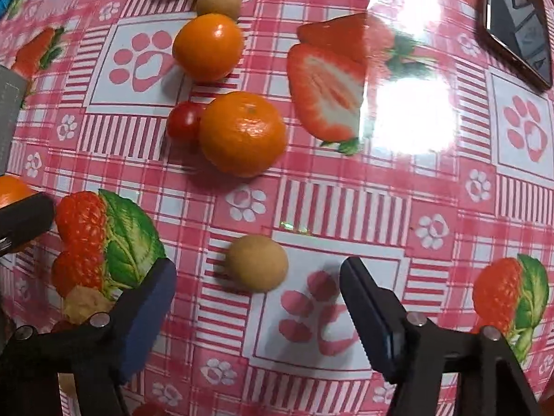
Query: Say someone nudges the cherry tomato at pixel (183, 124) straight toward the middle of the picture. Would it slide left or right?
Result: right
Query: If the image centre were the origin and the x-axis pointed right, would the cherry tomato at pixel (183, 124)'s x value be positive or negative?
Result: negative
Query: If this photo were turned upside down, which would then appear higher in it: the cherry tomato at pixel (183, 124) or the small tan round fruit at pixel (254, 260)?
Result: the small tan round fruit
